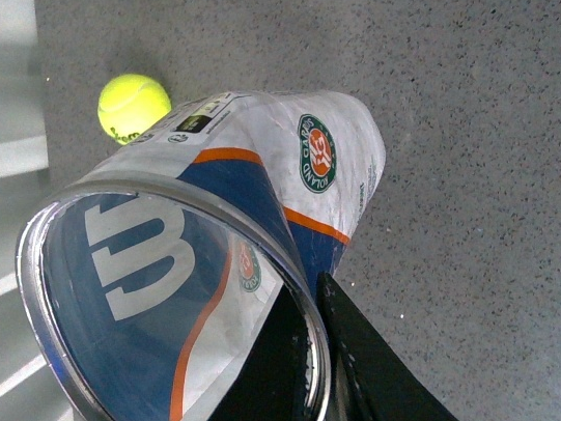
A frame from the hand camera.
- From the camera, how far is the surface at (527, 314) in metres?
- approx. 0.342 m
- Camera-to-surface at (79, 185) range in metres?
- approx. 0.080 m
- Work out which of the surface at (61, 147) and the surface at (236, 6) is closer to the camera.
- the surface at (236, 6)
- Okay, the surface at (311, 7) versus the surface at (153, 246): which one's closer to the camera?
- the surface at (153, 246)
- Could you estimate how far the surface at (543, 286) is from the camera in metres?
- approx. 0.332 m
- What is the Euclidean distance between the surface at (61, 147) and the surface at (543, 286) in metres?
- approx. 0.522 m
